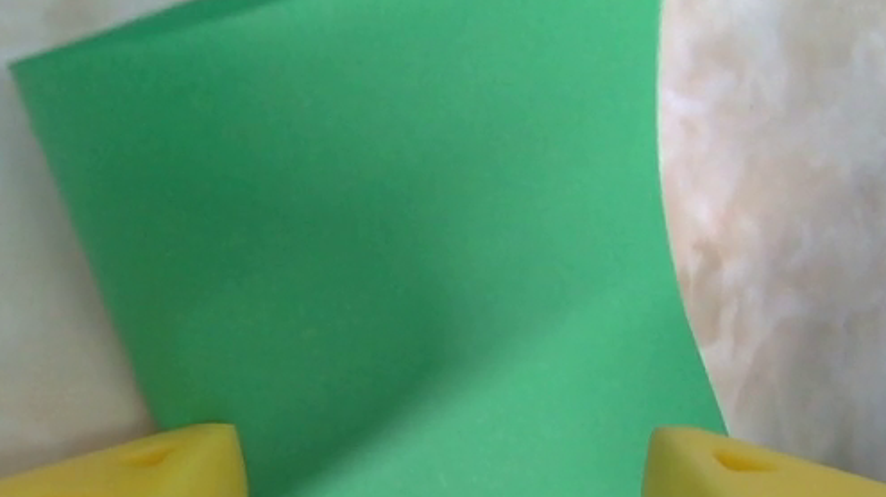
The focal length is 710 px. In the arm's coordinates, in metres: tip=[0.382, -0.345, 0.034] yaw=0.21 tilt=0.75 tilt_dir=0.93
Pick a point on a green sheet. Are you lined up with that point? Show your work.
Green sheet: at (362, 193)
Going straight down, the gripper lands at: (385, 429)
Offset right in the image ~ -0.006 m
Offset up in the image ~ 0.035 m
Image right, in the arm's axes = (cos(yaw), sin(yaw)) = (cos(0.21), sin(0.21)) = (0.978, 0.208)
Image up, in the arm's axes = (-sin(yaw), cos(yaw)) = (-0.208, 0.978)
Move = offset right * image right + offset up * image up = -0.006 * (0.978, 0.208) + 0.035 * (-0.208, 0.978) = (-0.013, 0.033) m
New position = tip + move = (0.382, -0.345) + (-0.013, 0.033) = (0.369, -0.312) m
Length of the move = sqrt((-0.013)**2 + 0.033**2) = 0.035 m
Lined up (within 0.02 m)? 0.035 >= 0.02, so no
